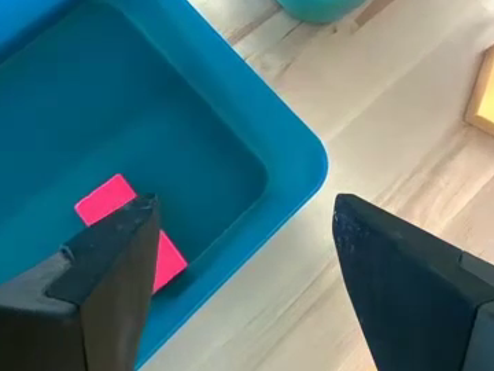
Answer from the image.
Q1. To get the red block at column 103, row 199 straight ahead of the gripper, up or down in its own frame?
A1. down

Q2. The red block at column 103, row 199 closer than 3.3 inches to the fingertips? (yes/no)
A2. no

